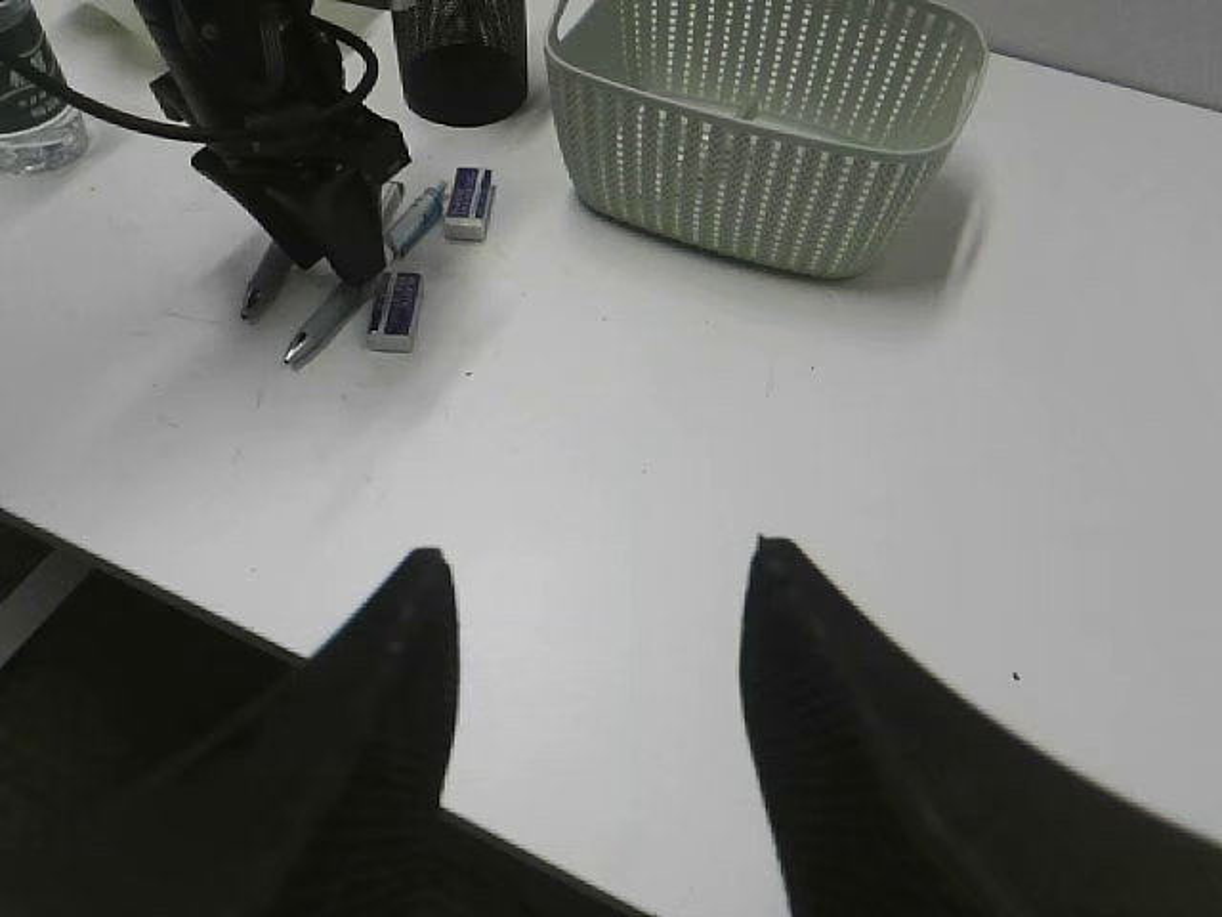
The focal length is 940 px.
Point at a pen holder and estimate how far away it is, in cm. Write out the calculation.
Location: (461, 46)
Edge pixels: (400, 63), (526, 63)
Size in the image = 526 − 400 = 126 px
Actual size ≈ 7.3 cm
Depth = focal length × actual size ÷ size in the image = 940 × 7.3 ÷ 126 = 54.5 cm
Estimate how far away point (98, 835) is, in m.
0.063
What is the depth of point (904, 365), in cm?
45.3
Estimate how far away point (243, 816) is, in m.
0.066
